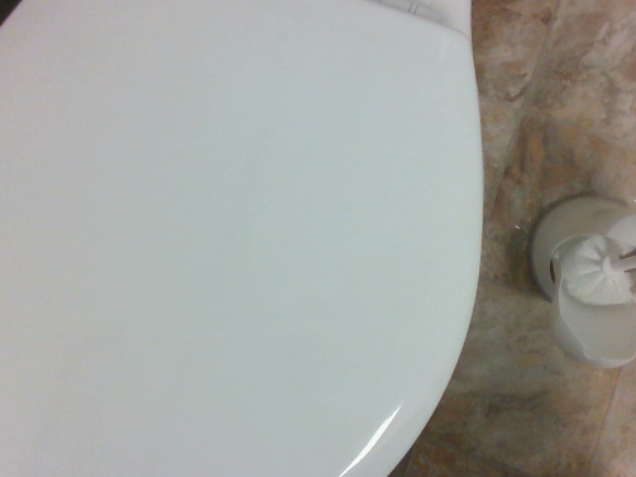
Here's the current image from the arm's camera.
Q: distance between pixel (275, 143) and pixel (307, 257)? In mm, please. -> 50
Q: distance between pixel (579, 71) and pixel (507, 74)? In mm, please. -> 58
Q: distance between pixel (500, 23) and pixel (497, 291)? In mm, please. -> 222
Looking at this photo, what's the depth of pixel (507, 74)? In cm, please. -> 63.0
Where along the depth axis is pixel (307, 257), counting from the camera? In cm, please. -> 31.6
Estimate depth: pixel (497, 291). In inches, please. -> 24.5
